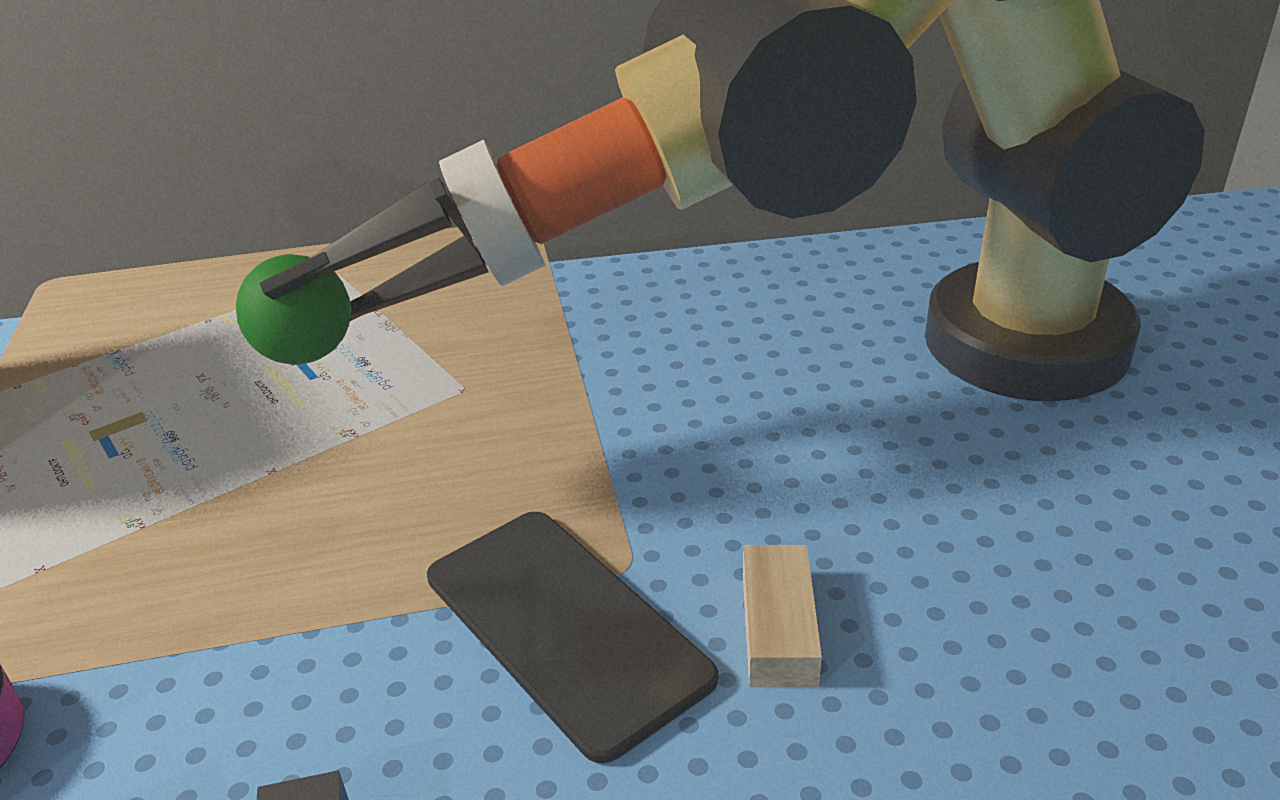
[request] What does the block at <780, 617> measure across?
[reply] 3.4 centimeters
